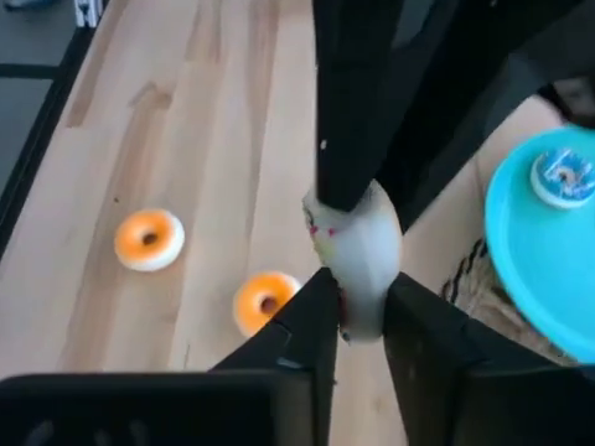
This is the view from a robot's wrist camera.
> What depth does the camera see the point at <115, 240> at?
Somewhere near 302 millimetres.
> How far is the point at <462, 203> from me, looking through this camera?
Maybe 322 millimetres.
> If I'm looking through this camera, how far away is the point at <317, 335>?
Around 69 millimetres.
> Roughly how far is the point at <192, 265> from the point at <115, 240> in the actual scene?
Roughly 57 millimetres in a straight line.
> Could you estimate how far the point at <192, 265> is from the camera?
The camera is 310 millimetres from the point at <192, 265>.
